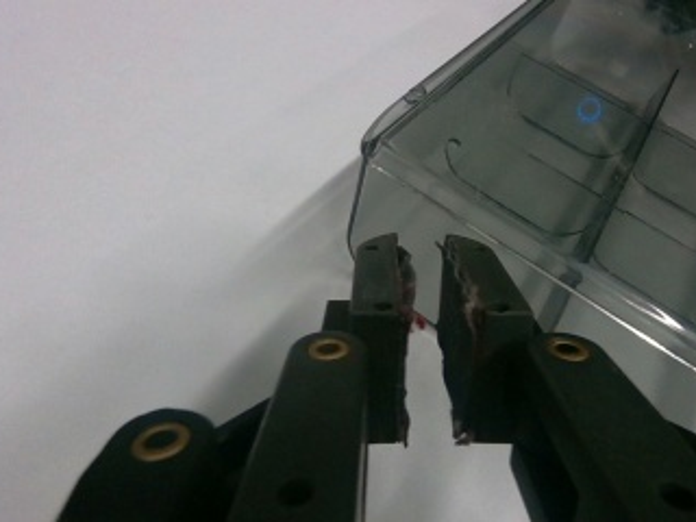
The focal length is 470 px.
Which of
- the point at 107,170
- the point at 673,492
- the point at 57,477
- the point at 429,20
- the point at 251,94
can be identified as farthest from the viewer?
the point at 429,20

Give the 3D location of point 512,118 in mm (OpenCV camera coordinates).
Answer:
(73, -63, 204)

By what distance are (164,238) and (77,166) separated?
40 millimetres

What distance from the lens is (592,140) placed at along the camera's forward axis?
0.206m

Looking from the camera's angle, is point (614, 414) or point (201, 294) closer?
point (614, 414)

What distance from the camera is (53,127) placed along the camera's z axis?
15.9 cm

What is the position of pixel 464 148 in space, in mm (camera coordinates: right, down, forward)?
(46, -44, 184)

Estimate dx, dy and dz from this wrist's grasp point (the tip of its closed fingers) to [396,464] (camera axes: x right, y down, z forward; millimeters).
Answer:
(-5, 43, 1)

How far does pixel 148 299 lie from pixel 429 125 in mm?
94

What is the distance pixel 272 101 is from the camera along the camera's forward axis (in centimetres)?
18.5

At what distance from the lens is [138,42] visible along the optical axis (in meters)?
0.193

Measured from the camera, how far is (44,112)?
16.3 cm

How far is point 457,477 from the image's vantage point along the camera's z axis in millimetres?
113

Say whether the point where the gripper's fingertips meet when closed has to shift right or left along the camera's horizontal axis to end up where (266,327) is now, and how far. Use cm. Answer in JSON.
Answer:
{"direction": "left", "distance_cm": 3.9}

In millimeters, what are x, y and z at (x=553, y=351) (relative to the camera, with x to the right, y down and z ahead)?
(31, 13, 68)

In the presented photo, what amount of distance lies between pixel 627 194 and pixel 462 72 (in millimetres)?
96

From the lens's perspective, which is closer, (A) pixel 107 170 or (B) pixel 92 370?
(B) pixel 92 370

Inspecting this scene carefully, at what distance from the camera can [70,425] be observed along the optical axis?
10.8cm

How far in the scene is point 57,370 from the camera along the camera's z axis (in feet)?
0.376

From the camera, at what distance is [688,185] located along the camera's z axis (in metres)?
0.199

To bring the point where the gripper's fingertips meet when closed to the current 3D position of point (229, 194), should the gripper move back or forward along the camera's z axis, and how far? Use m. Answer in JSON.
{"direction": "forward", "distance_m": 0.043}

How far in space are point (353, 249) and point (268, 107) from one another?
7.4 cm

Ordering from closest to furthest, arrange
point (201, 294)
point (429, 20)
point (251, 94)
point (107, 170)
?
point (201, 294) < point (107, 170) < point (251, 94) < point (429, 20)

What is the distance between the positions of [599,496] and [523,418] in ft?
0.074

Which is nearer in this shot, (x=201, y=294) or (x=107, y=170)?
(x=201, y=294)

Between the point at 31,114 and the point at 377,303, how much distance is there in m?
0.148

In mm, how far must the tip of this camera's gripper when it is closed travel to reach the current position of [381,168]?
30
